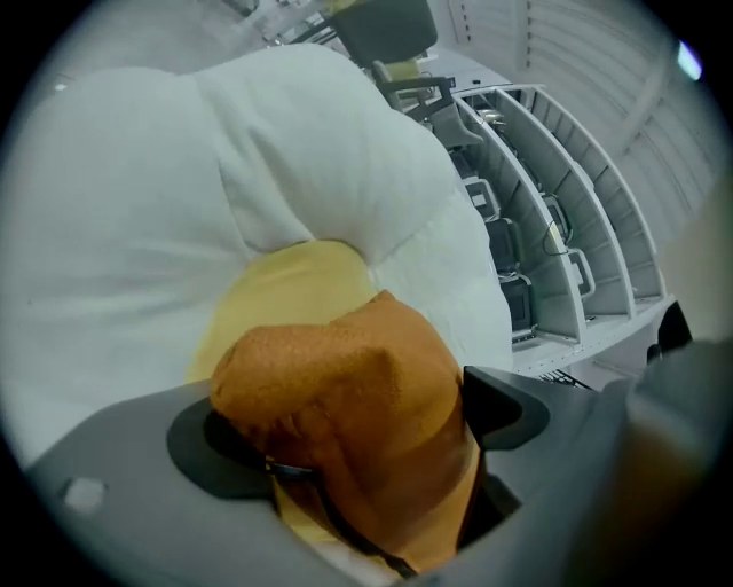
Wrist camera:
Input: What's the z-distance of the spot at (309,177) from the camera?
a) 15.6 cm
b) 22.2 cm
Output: a
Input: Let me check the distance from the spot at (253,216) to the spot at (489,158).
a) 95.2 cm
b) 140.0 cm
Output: b
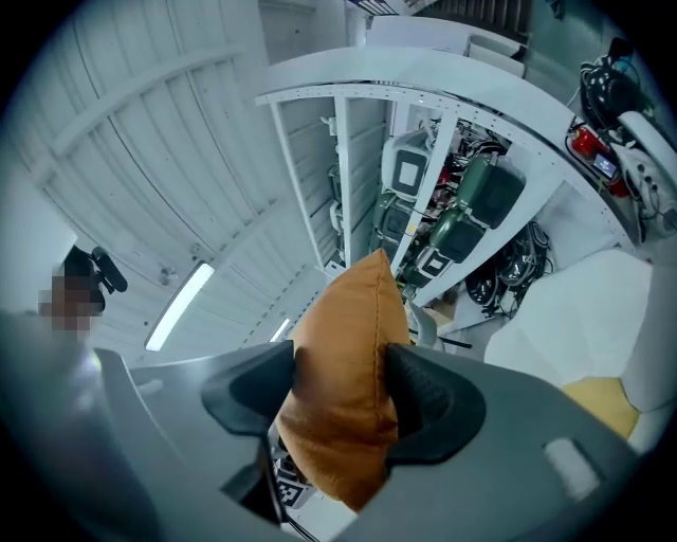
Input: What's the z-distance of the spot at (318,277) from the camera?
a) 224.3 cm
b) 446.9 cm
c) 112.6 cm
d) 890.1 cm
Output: b
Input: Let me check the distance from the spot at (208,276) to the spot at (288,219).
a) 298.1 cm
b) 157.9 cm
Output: b
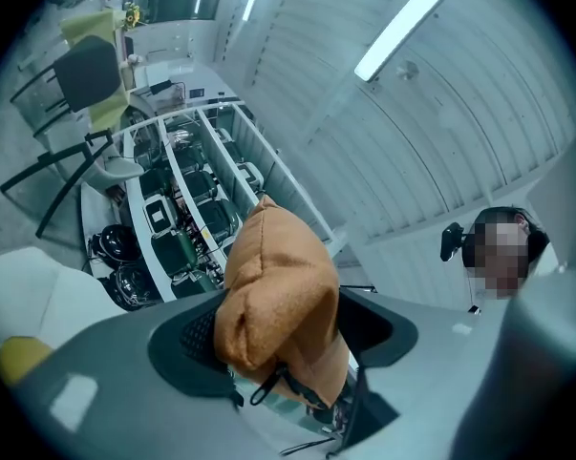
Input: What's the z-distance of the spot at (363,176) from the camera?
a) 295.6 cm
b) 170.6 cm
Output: b
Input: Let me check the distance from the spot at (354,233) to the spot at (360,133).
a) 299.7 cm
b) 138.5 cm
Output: b
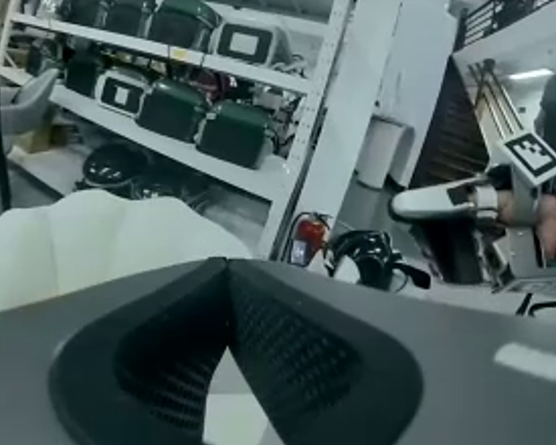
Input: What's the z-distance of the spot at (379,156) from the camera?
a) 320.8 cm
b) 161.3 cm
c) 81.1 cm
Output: a
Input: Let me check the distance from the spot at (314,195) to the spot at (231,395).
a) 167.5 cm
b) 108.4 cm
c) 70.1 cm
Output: b
